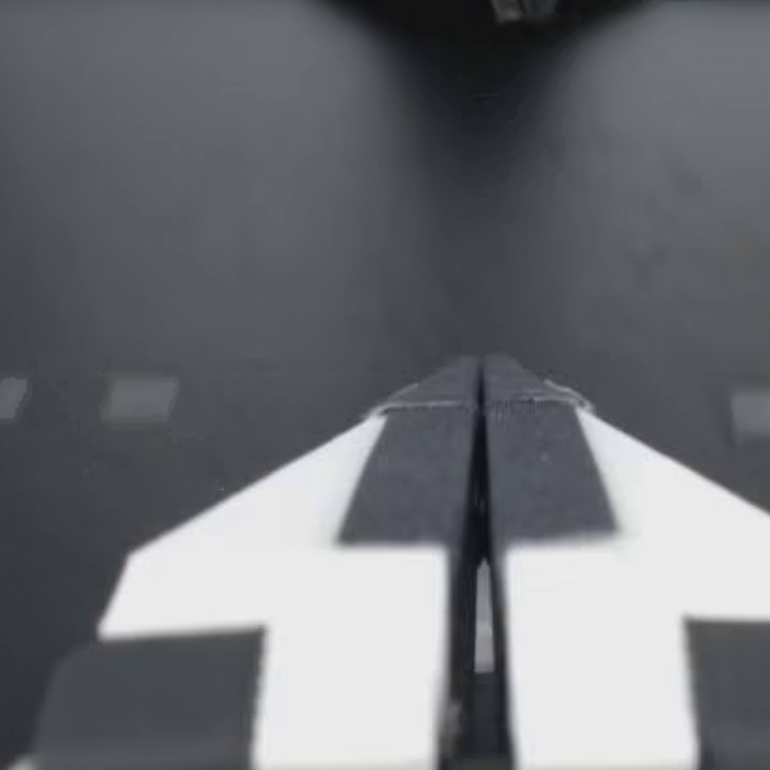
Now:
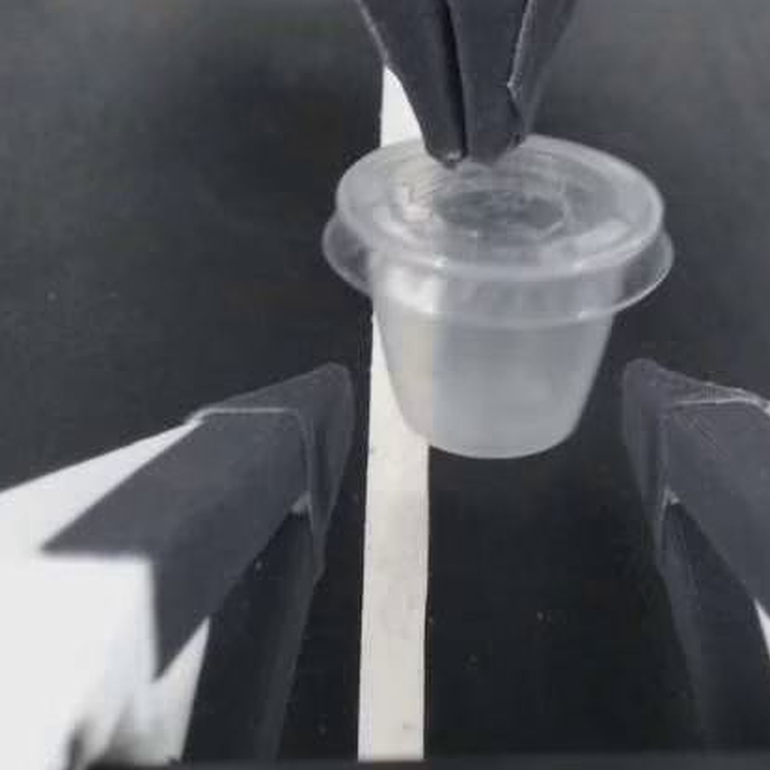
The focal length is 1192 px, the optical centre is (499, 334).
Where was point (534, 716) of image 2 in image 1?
out of view
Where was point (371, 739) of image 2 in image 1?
out of view
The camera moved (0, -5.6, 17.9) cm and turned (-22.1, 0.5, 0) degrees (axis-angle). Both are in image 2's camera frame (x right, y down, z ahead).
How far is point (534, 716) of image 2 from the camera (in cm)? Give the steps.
Match in image 1: out of view, so can't triangulate
Estimated depth ≈ 16.2 cm
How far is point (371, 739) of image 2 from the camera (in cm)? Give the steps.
Match in image 1: out of view, so can't triangulate
Estimated depth ≈ 16.0 cm
